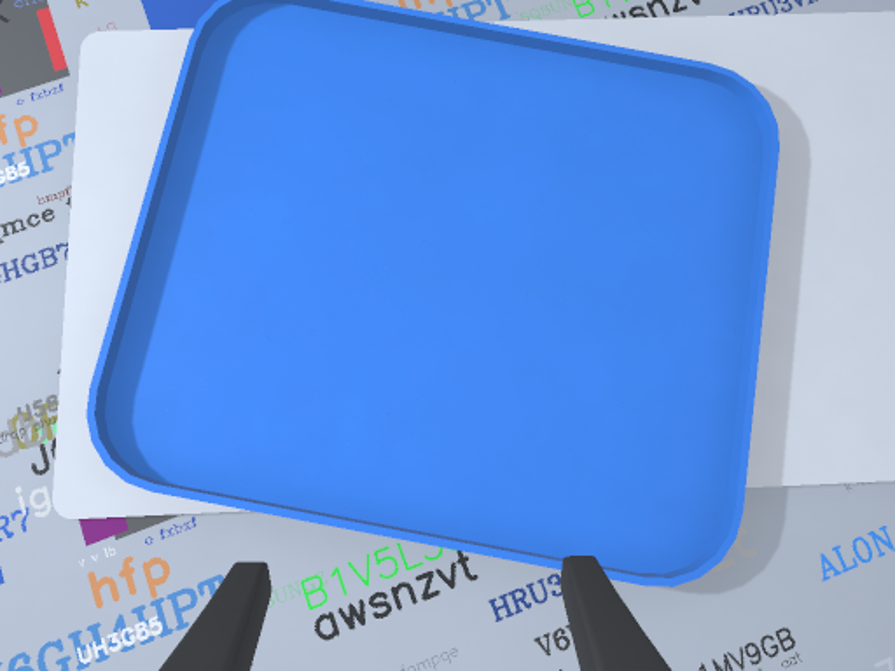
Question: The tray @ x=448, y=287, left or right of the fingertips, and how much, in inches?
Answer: 0.5 right

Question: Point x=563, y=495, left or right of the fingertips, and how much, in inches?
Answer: 2.5 right

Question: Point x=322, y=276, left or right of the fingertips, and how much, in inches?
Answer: 1.9 left

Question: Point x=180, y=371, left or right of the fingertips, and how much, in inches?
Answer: 4.4 left

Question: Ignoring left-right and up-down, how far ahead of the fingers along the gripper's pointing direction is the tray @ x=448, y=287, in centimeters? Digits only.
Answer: 17.9

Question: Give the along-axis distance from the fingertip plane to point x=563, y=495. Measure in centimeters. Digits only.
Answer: 12.3

